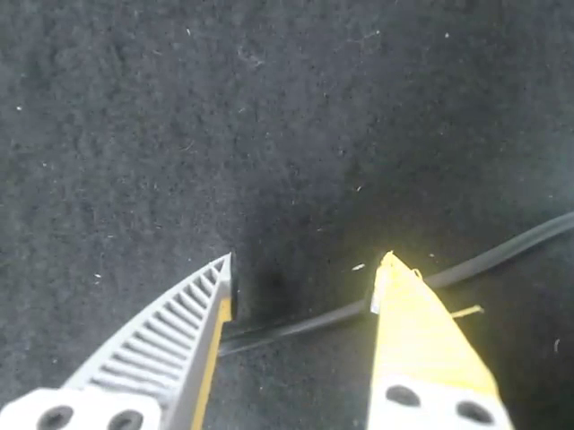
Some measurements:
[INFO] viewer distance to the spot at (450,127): 0.13 meters
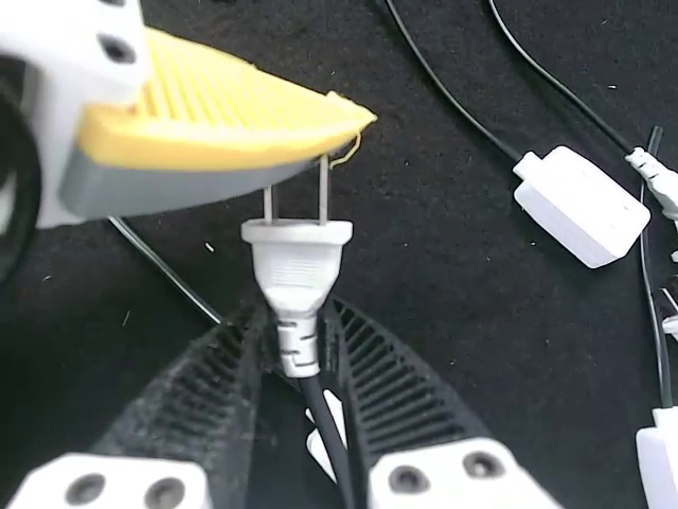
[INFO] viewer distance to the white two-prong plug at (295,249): 0.11 meters
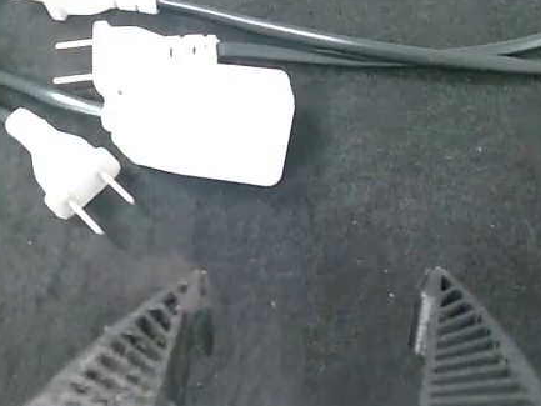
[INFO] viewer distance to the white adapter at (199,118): 0.16 meters
